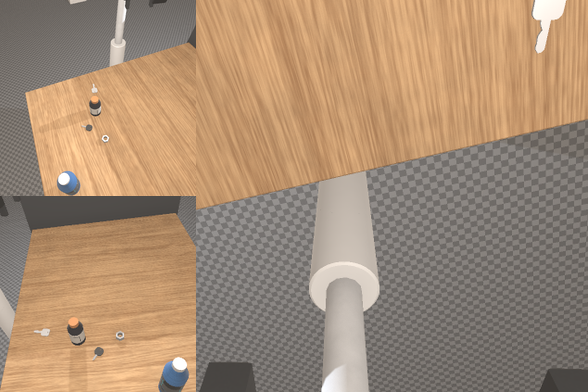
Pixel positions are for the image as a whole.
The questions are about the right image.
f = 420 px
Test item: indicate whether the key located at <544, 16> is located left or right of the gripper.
right
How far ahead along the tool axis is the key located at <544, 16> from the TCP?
approx. 35.6cm
